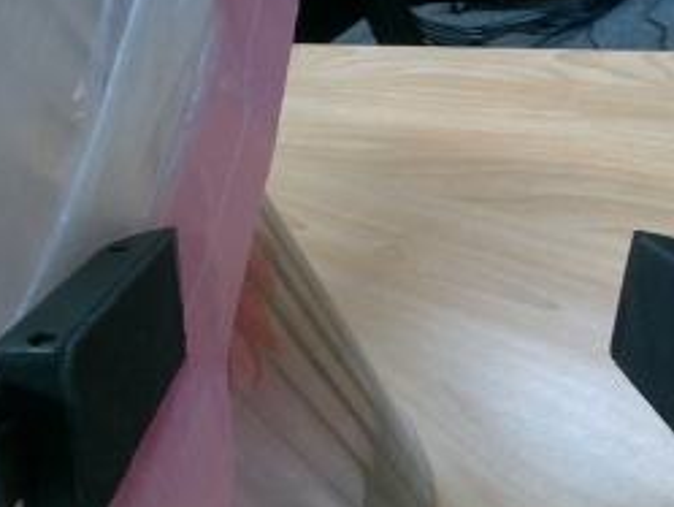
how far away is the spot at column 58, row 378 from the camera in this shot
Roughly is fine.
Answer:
0.06 metres
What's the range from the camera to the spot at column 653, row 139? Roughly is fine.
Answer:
0.31 metres
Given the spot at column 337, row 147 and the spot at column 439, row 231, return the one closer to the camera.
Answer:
The spot at column 439, row 231
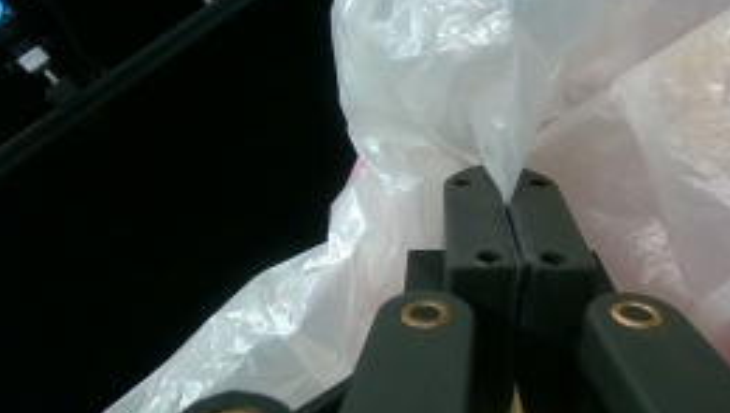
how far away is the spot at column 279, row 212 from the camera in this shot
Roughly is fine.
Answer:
1.38 metres
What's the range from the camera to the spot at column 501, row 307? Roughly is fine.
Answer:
0.08 metres
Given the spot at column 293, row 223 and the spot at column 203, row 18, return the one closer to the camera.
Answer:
The spot at column 203, row 18
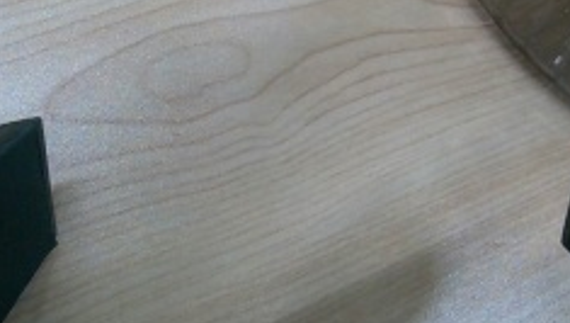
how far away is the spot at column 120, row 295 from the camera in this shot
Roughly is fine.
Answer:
0.09 metres
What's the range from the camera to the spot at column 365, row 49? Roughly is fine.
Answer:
0.13 metres
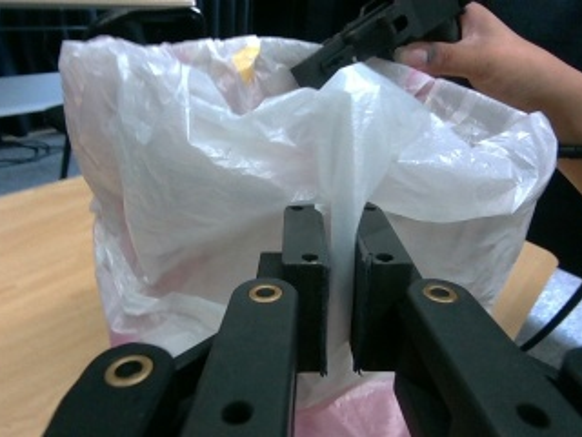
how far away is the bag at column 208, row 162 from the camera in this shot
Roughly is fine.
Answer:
0.13 metres
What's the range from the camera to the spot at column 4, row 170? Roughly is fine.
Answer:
1.74 metres
